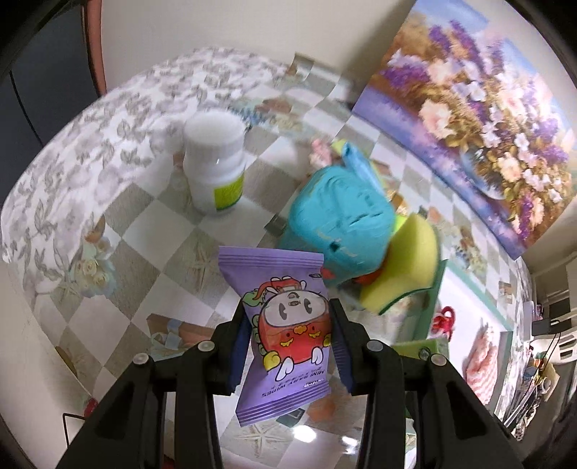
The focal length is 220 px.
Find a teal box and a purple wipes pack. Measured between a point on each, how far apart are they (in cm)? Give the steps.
Teal box: at (339, 220), depth ≈ 15.7 cm
Purple wipes pack: at (284, 335), depth ≈ 9.3 cm
Difference across the image ≈ 7.1 cm
Depth difference = 15.7 − 9.3 = 6.4 cm
Total distance = √(difference across the image² + depth difference²) = √(7.1² + 6.4²) = 9.6 cm
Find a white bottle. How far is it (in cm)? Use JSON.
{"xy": [216, 169], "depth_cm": 16.4}
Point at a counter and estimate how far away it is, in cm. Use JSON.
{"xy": [119, 231], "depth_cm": 19.5}
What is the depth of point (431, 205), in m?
0.323
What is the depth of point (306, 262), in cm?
12.3
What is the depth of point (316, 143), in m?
0.250
